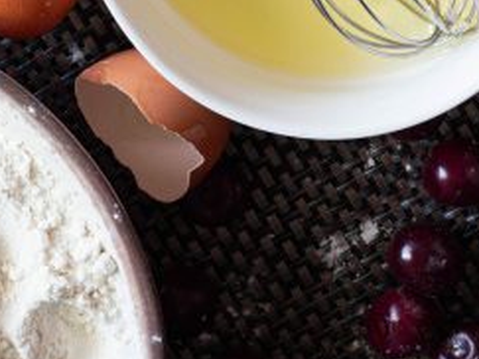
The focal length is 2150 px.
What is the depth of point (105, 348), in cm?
62.4
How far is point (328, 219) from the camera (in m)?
0.657
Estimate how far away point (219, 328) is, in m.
0.662
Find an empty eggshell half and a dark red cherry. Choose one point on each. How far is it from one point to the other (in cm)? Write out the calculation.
Empty eggshell half: pixel (150, 125), depth ≈ 63.6 cm
Dark red cherry: pixel (458, 174), depth ≈ 63.6 cm
Difference in the image plane ≈ 9.2 cm
Depth difference = 63.6 − 63.6 = 0.0 cm
Distance = √(difference in the image plane² + depth difference²) = √(9.2² + 0.0²) = 9.2 cm
